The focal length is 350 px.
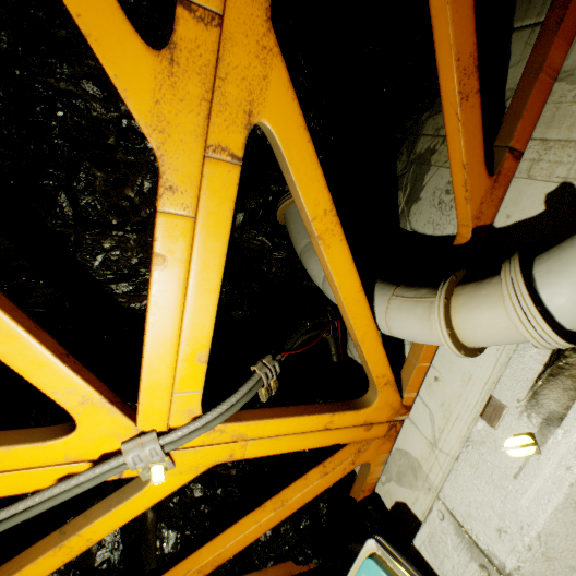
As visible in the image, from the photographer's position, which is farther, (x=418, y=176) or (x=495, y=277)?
(x=418, y=176)

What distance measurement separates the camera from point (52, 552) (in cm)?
251

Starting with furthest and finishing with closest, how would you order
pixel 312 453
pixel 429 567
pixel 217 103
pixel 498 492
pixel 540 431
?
1. pixel 312 453
2. pixel 429 567
3. pixel 498 492
4. pixel 540 431
5. pixel 217 103

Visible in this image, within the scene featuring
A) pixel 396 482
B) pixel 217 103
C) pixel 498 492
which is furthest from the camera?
pixel 396 482

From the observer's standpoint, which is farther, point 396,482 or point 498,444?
point 396,482

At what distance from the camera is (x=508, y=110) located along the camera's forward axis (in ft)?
8.70

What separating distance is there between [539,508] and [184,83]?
3040 mm

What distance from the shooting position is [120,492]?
2.67 m

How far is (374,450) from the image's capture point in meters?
3.51

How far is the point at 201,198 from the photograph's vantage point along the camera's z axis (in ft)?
6.45

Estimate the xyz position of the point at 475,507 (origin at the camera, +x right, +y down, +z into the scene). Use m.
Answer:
(1.32, 1.55, 2.29)

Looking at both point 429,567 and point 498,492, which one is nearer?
point 498,492

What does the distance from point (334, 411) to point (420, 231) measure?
79.7 inches

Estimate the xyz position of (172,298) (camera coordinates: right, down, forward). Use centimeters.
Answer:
(-68, 7, 212)

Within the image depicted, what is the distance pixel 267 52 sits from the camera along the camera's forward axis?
1.82 meters

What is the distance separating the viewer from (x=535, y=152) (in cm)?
261

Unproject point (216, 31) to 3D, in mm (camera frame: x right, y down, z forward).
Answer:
(-324, -1184, 1721)

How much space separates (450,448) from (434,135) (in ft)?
10.0

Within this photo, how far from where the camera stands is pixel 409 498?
3.37 metres

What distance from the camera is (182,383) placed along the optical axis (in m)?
2.37

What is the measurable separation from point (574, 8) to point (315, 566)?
18.8 feet

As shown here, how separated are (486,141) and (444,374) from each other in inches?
82.8

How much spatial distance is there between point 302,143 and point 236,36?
1.89 ft
